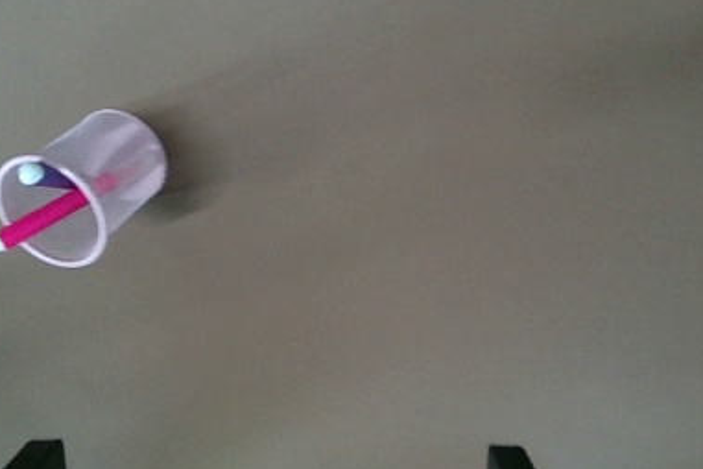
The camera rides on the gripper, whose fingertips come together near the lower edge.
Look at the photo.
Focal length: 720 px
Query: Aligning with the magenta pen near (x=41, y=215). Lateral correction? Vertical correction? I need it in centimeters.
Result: 19.5 centimeters to the left and 0.8 centimeters up, then it's aligned.
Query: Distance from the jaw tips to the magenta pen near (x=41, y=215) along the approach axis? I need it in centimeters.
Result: Roughly 35.6 centimeters ahead of the tips.
